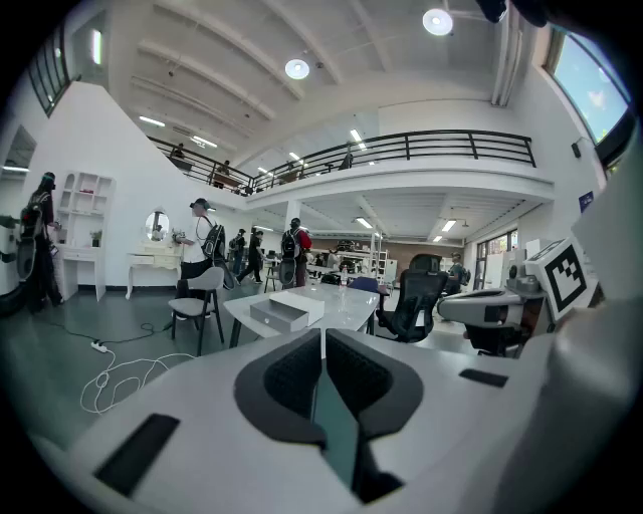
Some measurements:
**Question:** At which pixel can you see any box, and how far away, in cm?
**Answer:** (290, 309), 66cm

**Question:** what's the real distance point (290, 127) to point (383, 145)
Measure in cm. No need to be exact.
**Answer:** 344

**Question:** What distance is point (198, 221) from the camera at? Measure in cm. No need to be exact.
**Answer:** 160

